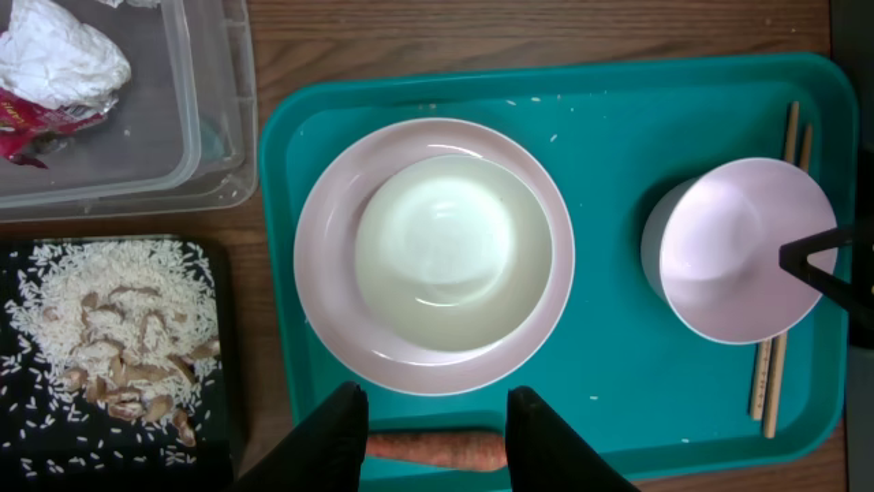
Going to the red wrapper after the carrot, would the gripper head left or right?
left
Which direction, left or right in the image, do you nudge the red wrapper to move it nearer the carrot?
right
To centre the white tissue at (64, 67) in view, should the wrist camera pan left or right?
left
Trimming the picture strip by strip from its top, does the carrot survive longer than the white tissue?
yes
